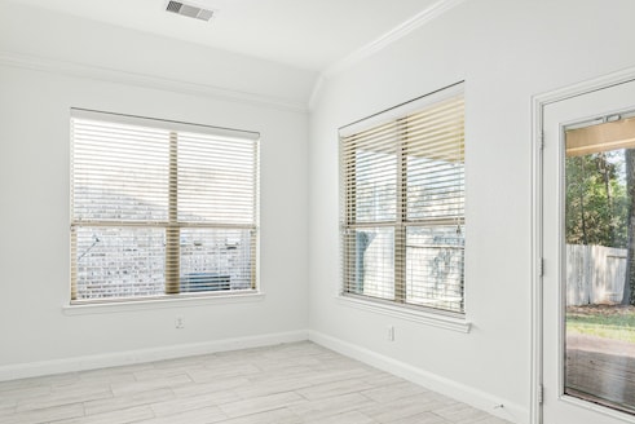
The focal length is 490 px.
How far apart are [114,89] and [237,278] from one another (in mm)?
2215

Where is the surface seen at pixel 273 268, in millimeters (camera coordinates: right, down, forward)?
(-484, 634, 5469)

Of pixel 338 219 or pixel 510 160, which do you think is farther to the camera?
pixel 338 219

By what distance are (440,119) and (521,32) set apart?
92 cm

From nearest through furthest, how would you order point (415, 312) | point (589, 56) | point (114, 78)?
point (589, 56) < point (415, 312) < point (114, 78)

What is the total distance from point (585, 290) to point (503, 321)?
62cm

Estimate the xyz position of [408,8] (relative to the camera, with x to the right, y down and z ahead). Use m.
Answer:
(0.71, -1.59, 3.84)

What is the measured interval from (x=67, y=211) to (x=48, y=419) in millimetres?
1901

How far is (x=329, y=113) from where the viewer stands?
5.34 metres

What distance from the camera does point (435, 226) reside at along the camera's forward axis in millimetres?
3881

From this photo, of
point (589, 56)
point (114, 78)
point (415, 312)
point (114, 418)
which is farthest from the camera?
point (114, 78)

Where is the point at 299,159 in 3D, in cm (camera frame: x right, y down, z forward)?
(-20, -60, 568)

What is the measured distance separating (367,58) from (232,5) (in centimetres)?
138

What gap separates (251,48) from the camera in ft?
15.7

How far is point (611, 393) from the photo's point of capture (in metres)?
2.52

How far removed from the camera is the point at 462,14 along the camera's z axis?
3.60 meters

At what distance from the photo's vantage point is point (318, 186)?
551 centimetres

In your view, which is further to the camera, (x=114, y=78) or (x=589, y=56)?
(x=114, y=78)

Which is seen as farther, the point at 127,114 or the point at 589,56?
the point at 127,114

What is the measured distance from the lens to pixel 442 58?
3.76 metres

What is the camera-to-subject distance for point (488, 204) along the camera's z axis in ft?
10.8

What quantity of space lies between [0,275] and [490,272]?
3.97m

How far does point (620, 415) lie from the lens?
245cm
